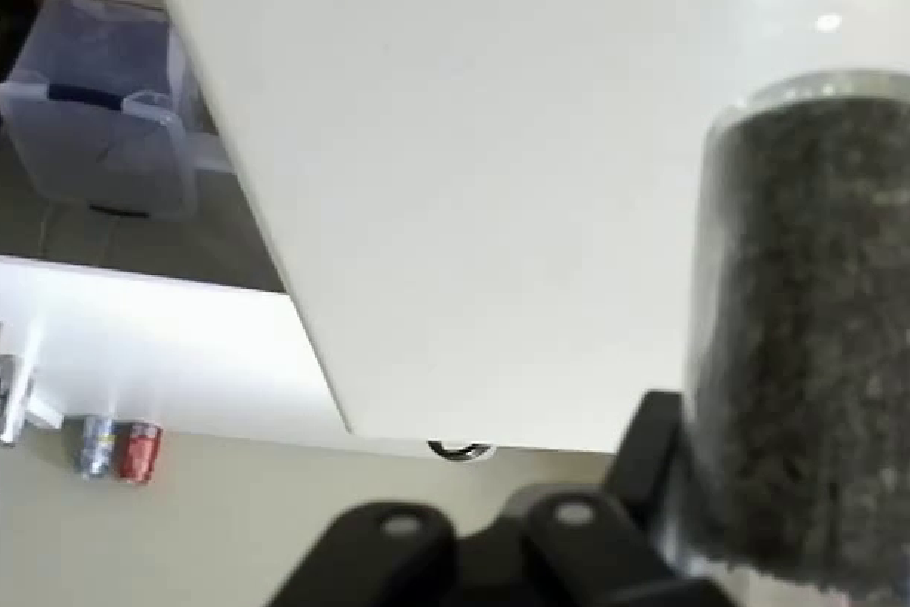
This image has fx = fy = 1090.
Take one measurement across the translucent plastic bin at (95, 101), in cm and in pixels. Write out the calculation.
Physical size ~ 46.2 cm
Edge pixels: (89, 206), (112, 3)
Size in the image = sqrt((112 - 89)**2 + (206 - 3)**2) = 204 px
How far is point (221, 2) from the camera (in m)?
0.222
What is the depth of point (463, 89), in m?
0.247
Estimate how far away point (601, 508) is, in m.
0.124
